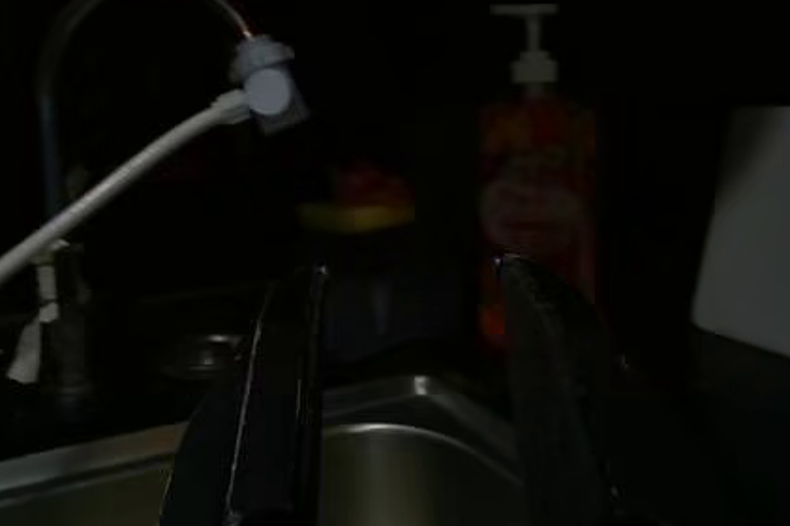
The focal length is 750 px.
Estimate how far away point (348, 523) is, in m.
0.55
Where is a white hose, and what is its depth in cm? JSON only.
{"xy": [227, 109], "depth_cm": 46.2}
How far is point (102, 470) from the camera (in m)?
0.51
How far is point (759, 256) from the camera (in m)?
0.62
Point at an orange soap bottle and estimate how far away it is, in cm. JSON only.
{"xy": [535, 136], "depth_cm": 58.1}
